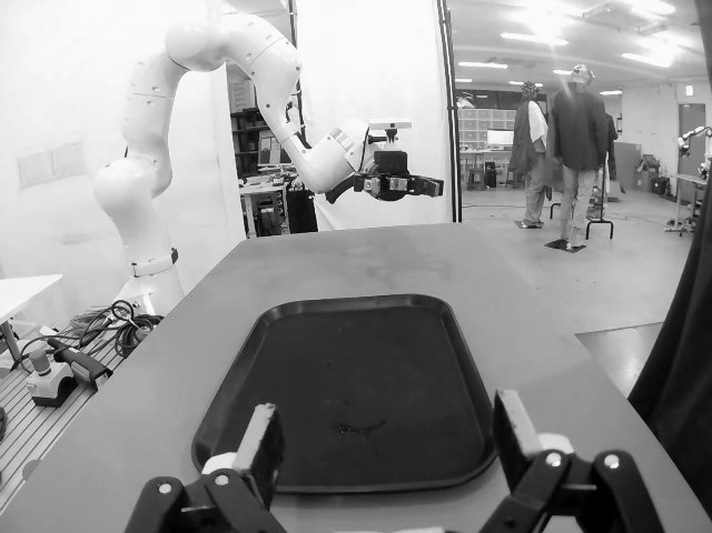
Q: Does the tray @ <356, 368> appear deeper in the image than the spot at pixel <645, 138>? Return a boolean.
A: false
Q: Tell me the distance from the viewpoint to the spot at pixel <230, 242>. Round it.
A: 1.9 metres
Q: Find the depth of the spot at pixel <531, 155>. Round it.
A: 3.8 metres
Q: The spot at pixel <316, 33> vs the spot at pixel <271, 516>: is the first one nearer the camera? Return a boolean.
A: false
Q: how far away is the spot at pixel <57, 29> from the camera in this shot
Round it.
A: 1.5 metres
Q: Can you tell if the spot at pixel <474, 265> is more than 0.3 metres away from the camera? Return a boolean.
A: true
